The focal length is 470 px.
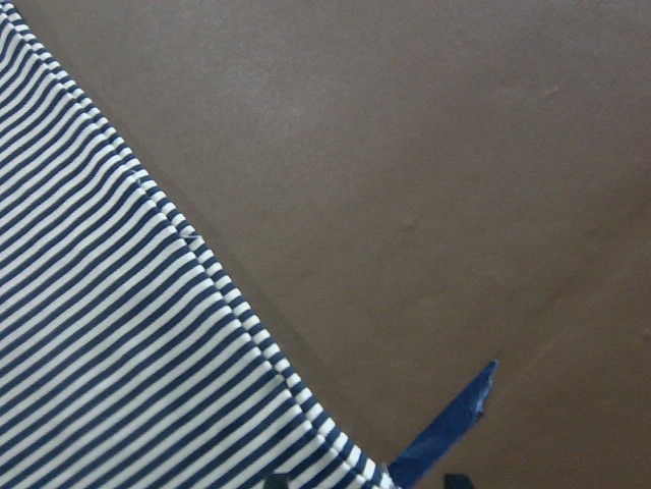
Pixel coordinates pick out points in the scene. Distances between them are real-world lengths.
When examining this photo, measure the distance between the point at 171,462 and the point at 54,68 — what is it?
171 millimetres

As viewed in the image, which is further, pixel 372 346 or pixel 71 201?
pixel 71 201

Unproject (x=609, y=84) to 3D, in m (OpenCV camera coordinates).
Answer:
(0.107, -0.060, 0.177)

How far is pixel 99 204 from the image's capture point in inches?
7.54

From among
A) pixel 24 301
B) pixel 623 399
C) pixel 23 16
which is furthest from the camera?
pixel 23 16

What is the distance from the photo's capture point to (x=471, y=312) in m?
0.17

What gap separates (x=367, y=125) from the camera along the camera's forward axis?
0.611 ft

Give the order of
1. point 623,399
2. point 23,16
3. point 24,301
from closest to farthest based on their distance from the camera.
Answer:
point 623,399, point 24,301, point 23,16

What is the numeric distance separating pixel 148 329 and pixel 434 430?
111 millimetres

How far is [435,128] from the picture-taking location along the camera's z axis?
7.18 inches

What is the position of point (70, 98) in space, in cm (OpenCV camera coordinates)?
(-10.9, -6.2, 20.1)

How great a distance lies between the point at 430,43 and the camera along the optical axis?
0.19 m

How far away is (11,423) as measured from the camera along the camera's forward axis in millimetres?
175

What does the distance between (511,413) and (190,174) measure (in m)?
0.15

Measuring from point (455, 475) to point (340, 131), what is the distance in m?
0.13

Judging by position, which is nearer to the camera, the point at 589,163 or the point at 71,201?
the point at 589,163

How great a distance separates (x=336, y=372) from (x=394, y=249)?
0.05 m

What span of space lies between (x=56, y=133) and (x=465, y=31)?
6.90 inches

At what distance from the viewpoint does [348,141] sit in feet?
0.61

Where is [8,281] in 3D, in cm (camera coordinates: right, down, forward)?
(-12.8, 1.6, 18.8)

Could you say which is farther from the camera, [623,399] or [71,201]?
[71,201]

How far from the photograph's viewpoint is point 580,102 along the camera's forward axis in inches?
6.97

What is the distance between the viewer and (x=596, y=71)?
178mm
